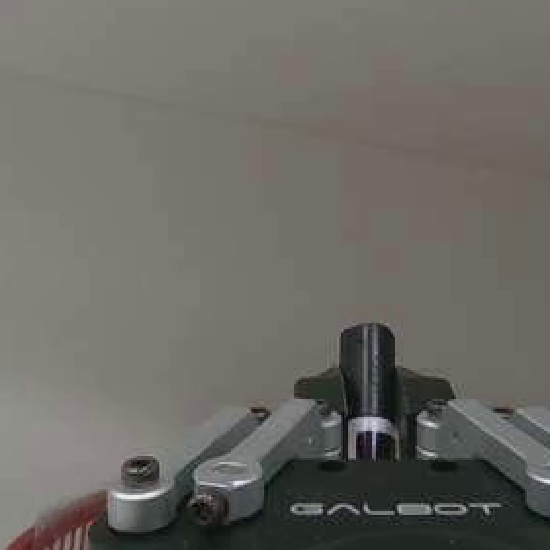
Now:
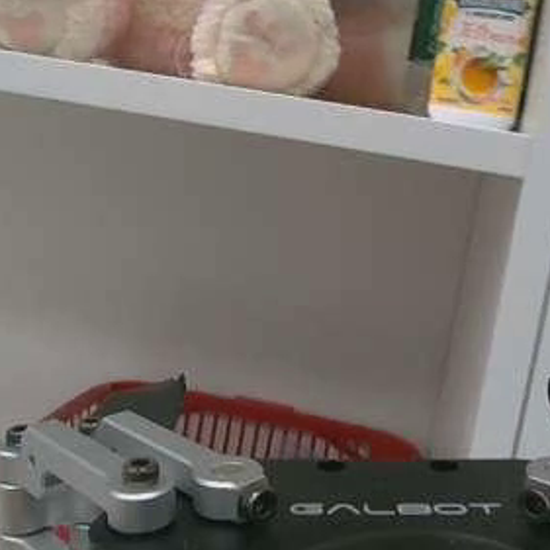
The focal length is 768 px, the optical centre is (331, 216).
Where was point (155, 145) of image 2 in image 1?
[240, 169]
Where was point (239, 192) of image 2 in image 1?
[345, 232]
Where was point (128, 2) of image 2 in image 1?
out of view
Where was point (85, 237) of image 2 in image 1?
[135, 283]
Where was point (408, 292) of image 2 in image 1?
out of view
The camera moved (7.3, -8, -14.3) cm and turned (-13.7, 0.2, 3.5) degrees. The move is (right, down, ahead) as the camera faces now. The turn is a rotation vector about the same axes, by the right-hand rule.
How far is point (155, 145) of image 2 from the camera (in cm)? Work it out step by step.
Match in image 1: (240, 169)
Lens distortion: small
With the camera's turn undone = (240, 169) rotated by (13.7, -0.2, -3.5) degrees = (225, -16)
Shift in y = -16 − 145 = -161 px
Pixels from centre = -16 − 216 = -232 px
Depth = (focal length × move down − pixels from centre × move ahead) / shift = (768 × (-8) − (-232) × (-14.3)) / (-161) = (-6144 − 3317.6) / (-161) = -9461.6 / (-161) = 58.8 cm
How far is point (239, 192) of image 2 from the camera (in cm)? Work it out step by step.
Match in image 1: (345, 232)
Lens distortion: small
With the camera's turn undone = (345, 232) rotated by (13.7, -0.2, -3.5) degrees = (338, 45)
Shift in y = 45 − 192 = -147 px
Pixels from centre = 45 − 216 = -171 px
Depth = (focal length × move down − pixels from centre × move ahead) / shift = (768 × (-8) − (-171) × (-14.3)) / (-147) = (-6144 − 2445.3) / (-147) = -8589.3 / (-147) = 58.4 cm
